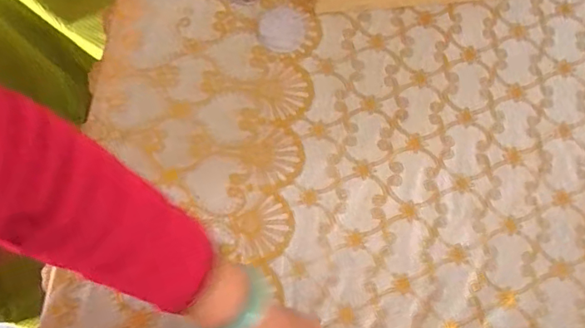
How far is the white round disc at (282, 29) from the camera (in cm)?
55.4
